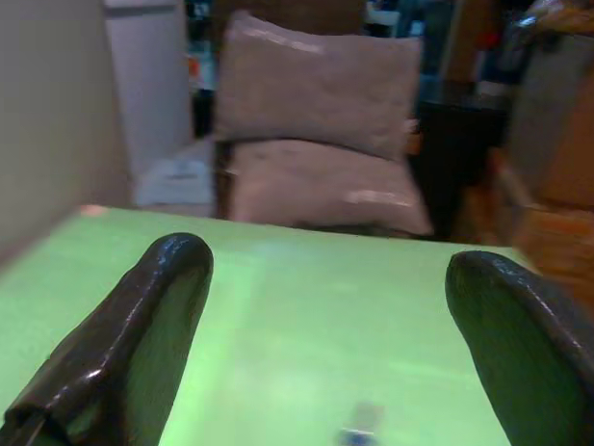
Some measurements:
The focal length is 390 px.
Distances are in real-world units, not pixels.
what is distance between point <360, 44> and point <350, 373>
Approx. 0.707 m
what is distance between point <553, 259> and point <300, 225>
Approx. 0.602 m
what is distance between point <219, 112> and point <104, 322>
Approx. 0.835 m
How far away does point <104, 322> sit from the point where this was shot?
Approx. 0.065 m
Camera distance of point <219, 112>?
Approx. 0.849 m
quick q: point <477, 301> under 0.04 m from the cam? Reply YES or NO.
NO
